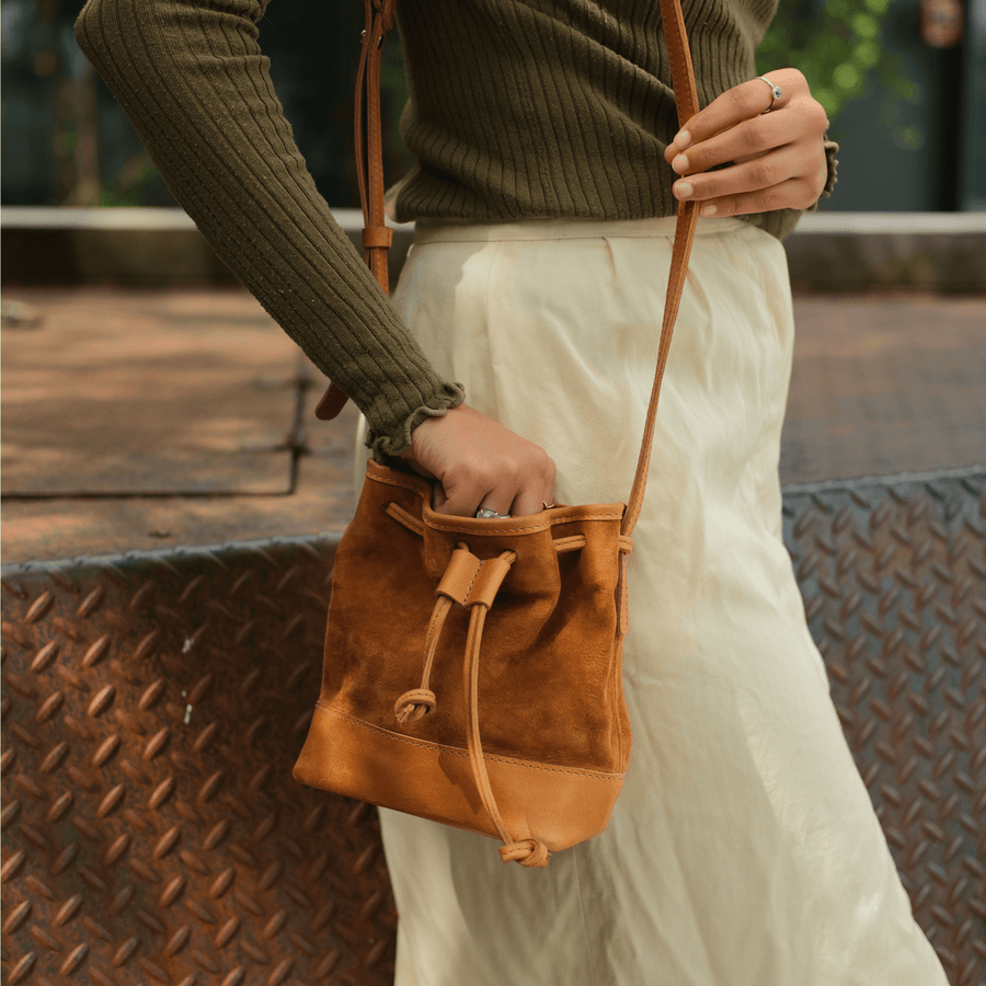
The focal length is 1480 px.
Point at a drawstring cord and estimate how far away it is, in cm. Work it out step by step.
Pixel: (422, 699)
Opposite edges: (459, 541), (505, 861)
Size in the image = √((505 − 459)² + (861 − 541)²) = 323 px
True size ≈ 17.9 cm
Distance from the camera = focal length × true size ÷ size in the image = 1480 × 17.9 ÷ 323 = 82.0 cm
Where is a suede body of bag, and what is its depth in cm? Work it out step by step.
Pixel: (514, 666)
Opposite edges: (415, 476), (537, 863)
Size in the image = √((537 − 415)² + (863 − 476)²) = 406 px
True size ≈ 23.4 cm
Distance from the camera = focal length × true size ÷ size in the image = 1480 × 23.4 ÷ 406 = 85.3 cm
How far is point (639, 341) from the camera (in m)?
0.907
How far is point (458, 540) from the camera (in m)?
0.833
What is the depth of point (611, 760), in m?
0.837
